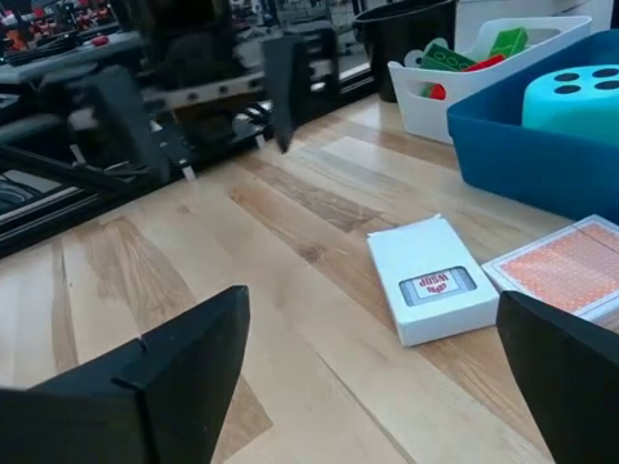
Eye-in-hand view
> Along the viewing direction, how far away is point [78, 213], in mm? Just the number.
520
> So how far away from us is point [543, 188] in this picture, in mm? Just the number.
301
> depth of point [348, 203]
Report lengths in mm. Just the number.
400
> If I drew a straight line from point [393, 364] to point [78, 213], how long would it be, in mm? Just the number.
444
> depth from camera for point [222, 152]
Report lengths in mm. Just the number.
577
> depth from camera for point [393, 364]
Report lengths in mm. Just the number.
236
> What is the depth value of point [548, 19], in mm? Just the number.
475
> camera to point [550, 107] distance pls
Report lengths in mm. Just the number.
280
